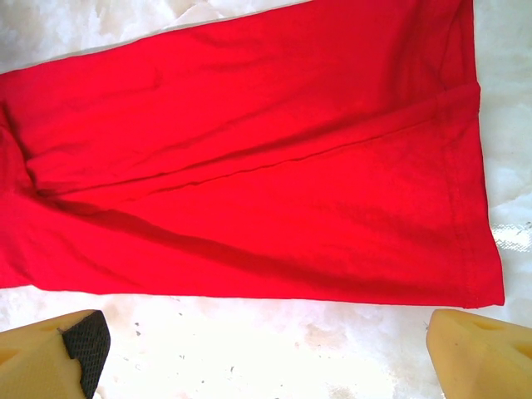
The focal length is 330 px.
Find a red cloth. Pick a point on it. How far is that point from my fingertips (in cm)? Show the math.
Where the fingertips would meet: pixel (268, 326), depth ≈ 9.3 cm
Red cloth: pixel (285, 153), depth ≈ 23.5 cm
Ahead = object depth - fingertip depth = 23.5 - 9.3 = 14.2 cm
Right of the fingertips ≈ 1.3 cm
Down from the fingertips ≈ -7.1 cm
Distance = sqrt(ahead^2 + right^2 + down^2) = sqrt(14.2^2 + 1.3^2 + (-7.1)^2) = 15.9 cm
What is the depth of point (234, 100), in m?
0.256
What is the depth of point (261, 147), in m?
0.245
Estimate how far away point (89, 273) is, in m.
0.306
